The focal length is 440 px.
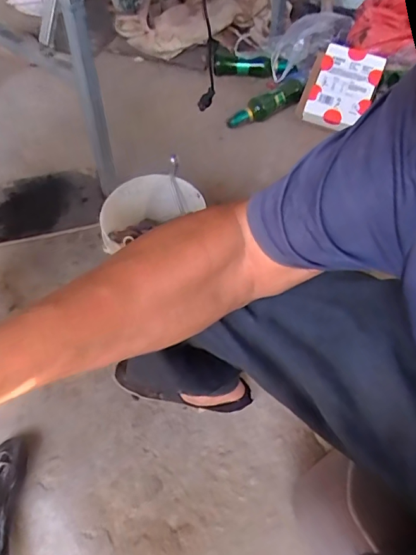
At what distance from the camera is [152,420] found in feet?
2.73

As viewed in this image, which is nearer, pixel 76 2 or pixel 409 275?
pixel 409 275

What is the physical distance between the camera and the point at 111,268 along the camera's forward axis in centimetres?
28.6

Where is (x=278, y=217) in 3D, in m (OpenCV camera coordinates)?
(0.049, -0.042, 0.305)

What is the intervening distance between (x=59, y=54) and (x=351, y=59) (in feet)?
2.49

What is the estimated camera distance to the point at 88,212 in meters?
1.09

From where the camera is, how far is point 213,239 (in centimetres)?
31.5

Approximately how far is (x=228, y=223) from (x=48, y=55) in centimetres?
75.2

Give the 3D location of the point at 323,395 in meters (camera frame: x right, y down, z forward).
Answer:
(0.108, 0.110, 0.408)

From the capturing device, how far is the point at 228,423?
82.9 cm

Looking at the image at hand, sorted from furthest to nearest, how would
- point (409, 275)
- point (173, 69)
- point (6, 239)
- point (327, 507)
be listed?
1. point (173, 69)
2. point (6, 239)
3. point (327, 507)
4. point (409, 275)

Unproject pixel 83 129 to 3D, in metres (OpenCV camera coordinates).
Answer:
(-0.360, -0.426, 1.261)

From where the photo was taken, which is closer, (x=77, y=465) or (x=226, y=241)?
(x=226, y=241)

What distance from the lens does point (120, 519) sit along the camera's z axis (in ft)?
2.45

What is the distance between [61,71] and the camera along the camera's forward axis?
2.802ft

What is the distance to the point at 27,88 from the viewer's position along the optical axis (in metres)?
1.29

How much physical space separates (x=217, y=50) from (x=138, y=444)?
3.817 ft

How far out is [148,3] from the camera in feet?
4.56

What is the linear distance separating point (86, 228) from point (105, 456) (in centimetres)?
53.7

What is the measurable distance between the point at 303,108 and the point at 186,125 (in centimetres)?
34.3

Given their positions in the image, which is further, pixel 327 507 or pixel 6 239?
pixel 6 239

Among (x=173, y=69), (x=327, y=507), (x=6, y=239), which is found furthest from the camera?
(x=173, y=69)

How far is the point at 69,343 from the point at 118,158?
3.517ft
